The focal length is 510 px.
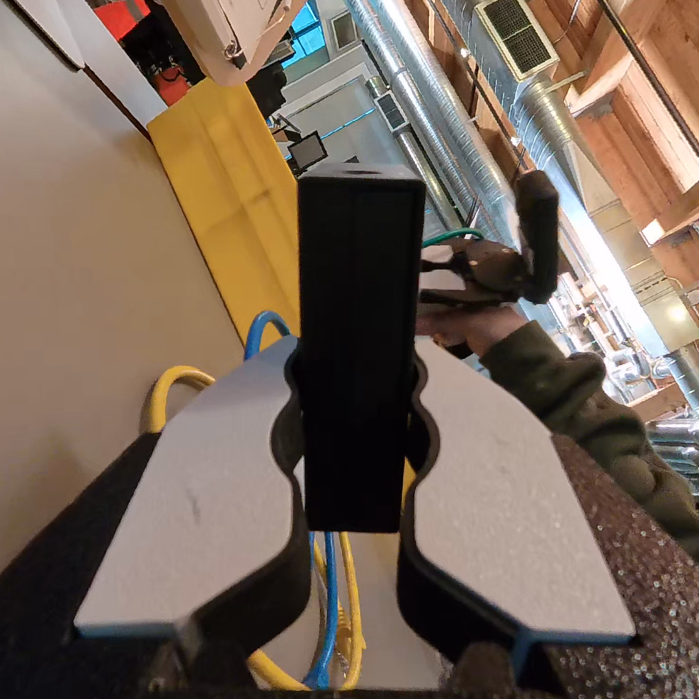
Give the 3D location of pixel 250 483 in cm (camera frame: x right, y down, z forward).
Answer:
(-1.6, 2.2, 8.1)

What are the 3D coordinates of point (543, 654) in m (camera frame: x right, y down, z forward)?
(0.023, 0.037, 0.058)

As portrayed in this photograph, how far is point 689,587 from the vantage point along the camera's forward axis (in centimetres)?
6.4

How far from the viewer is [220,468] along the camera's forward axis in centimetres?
8.4

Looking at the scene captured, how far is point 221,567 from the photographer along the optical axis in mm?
67

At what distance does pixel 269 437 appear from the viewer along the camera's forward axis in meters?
0.09

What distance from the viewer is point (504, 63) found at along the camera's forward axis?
3.88 metres

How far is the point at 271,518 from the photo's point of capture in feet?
0.24

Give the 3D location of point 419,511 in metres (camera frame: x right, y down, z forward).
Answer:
(0.011, 0.025, 0.076)

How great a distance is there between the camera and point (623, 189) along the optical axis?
438.3 centimetres

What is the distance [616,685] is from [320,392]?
7.2 cm

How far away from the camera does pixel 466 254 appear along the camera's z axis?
0.48 m

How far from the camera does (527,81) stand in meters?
3.84
